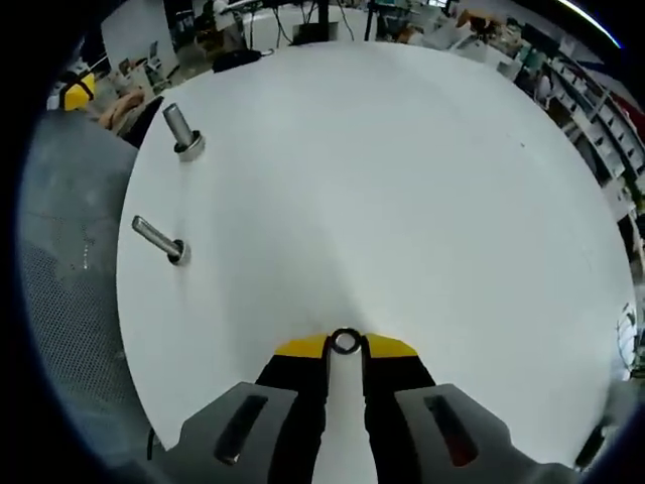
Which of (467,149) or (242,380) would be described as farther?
(467,149)

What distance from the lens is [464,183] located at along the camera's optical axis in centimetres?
18.4

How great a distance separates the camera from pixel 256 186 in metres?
0.172

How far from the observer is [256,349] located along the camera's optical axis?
0.121 meters

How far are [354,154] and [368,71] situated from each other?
0.787 feet

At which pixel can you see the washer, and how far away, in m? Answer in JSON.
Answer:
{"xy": [346, 341], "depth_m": 0.124}

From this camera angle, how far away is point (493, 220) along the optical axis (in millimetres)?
168

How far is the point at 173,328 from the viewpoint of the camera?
0.120 m

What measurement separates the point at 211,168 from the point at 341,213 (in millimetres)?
142

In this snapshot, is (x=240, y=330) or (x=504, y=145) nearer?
(x=240, y=330)

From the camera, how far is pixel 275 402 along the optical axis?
50 mm

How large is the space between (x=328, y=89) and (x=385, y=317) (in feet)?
0.953

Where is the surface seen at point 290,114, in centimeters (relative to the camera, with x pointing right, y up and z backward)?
(-5.3, 15.0, -21.6)

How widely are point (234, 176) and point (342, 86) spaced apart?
0.687 ft

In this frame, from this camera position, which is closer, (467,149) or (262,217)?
(262,217)

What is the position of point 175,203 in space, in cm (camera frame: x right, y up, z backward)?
(-15.8, 3.8, -16.4)

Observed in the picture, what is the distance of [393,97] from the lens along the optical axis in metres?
0.243

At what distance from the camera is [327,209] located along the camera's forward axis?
0.164 metres
